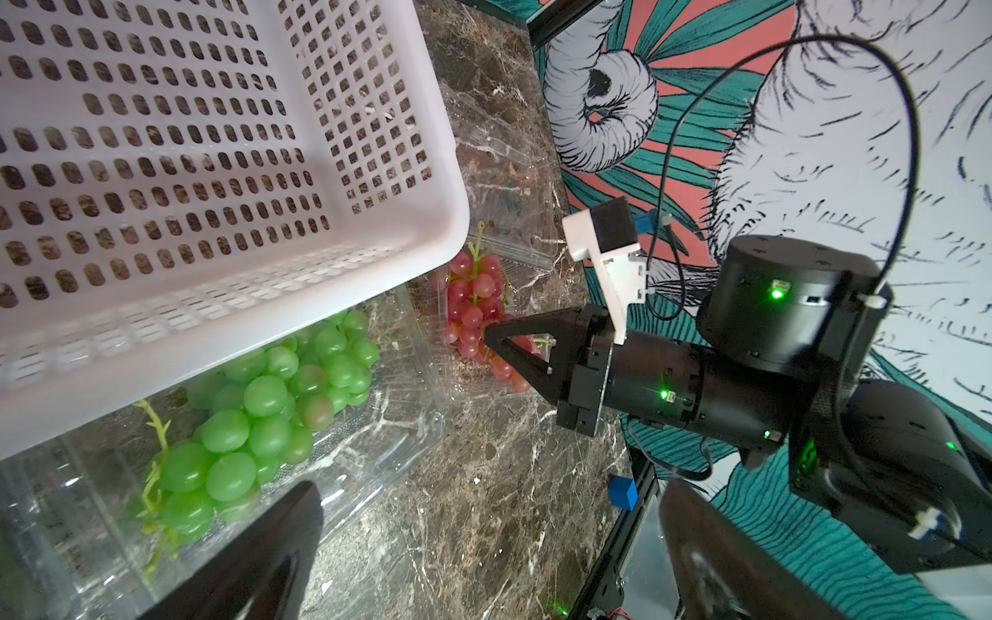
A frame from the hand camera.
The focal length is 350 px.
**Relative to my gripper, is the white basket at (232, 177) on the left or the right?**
For the white basket at (232, 177), it's left.

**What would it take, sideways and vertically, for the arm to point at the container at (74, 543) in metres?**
Slide 0.198 metres to the left and 0.084 metres down.

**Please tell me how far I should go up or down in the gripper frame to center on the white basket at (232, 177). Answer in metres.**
The gripper's vertical error to the white basket at (232, 177), expressed in its own frame, is 0.053 metres up.

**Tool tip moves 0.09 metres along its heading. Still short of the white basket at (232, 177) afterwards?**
yes

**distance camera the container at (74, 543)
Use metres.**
Depth: 0.166 metres.

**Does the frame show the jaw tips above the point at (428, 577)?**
Yes.

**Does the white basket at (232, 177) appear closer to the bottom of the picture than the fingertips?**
No.

